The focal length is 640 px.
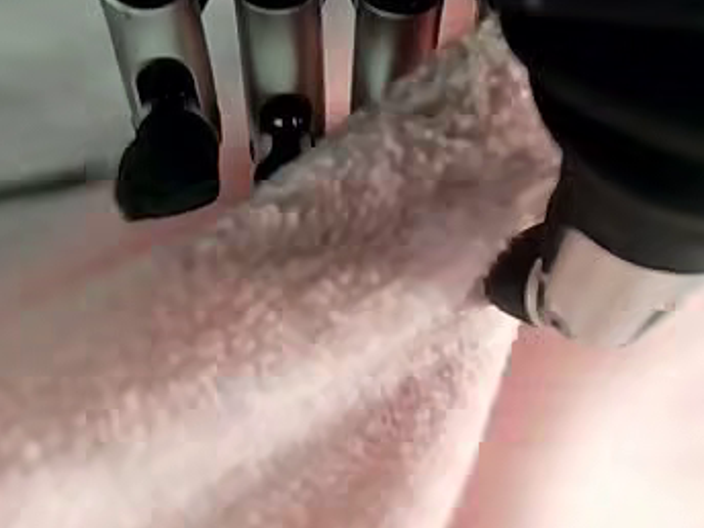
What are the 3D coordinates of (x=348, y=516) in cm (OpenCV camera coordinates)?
(-0.1, 6.2, 15.8)

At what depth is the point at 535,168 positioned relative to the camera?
0.456 ft

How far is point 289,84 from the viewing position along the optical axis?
14.7 centimetres

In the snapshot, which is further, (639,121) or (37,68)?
(37,68)

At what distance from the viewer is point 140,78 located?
13.4 centimetres

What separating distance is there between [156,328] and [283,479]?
4.8 centimetres

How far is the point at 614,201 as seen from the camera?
3.02 inches

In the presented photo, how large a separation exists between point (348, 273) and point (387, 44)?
0.049m

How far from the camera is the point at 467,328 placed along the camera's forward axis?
0.149 metres

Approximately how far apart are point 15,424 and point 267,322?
0.061m

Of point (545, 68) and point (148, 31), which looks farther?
point (148, 31)

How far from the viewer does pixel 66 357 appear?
14.7 centimetres

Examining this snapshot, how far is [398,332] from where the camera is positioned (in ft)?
0.474

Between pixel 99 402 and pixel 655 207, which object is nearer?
pixel 655 207

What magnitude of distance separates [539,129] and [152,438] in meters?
0.108

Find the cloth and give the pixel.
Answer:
[203,438]

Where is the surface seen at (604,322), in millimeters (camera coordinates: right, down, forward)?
(43, 10, 109)

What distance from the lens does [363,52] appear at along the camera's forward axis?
138 millimetres
